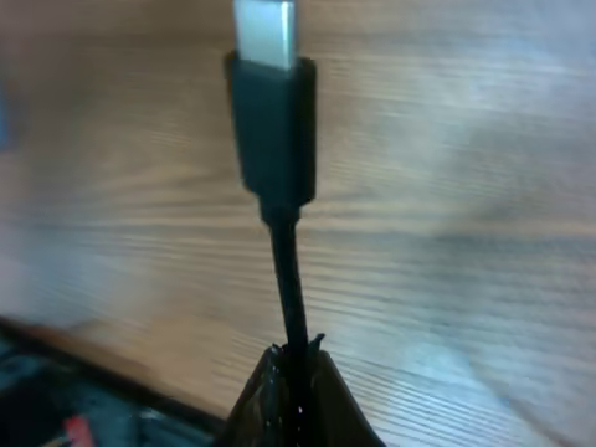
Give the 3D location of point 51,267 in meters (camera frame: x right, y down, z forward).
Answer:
(-0.228, 0.041, 0.376)

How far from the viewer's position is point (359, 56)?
8.68 inches

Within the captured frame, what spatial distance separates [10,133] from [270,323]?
0.291 meters

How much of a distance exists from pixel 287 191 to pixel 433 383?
0.680 ft

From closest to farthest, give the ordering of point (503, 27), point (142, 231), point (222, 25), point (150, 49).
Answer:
point (503, 27) → point (222, 25) → point (150, 49) → point (142, 231)

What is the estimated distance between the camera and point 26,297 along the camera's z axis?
1.325ft

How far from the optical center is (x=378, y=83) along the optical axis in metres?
0.219

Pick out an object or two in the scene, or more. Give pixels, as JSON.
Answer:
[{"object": "charger cable", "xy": [283, 268]}]

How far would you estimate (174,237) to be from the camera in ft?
0.998

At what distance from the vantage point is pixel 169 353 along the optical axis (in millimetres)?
333

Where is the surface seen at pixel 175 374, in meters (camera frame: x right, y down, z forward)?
(-0.101, 0.125, 0.336)

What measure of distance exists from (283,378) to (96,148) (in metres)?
0.303

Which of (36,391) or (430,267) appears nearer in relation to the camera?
(430,267)

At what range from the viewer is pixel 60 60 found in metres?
0.316

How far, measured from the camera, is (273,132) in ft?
0.249

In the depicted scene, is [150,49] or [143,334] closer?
[150,49]

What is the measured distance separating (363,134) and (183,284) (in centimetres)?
17.8

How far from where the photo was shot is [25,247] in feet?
1.268
